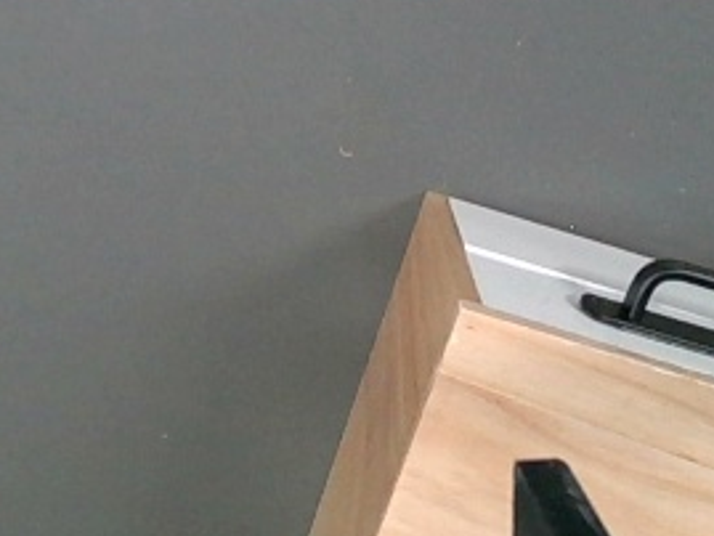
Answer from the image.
What depth does the camera see the spot at x=362, y=473 at? Give it in cm. Digits only.
56.9
Tell me how far it is between the spot at x=675, y=425 and the spot at x=290, y=452. Give it in cm. Digits only.
30.6
distance from camera to the spot at x=675, y=425? Give it in cm. Digits only.
46.1
Based on this photo, what's the distance between the spot at x=280, y=436 and the spot at x=497, y=195? Give it in cm. Digits only.
21.5
In this picture, how far from the camera is the spot at x=518, y=500? Give it in cm. Digits only.
15.3
Quick one: depth of the spot at x=290, y=452? Give it in cm. Digits only.
70.2
How far away from the viewer does the spot at x=280, y=436 sit? Give it in cm. Digits only.
69.8
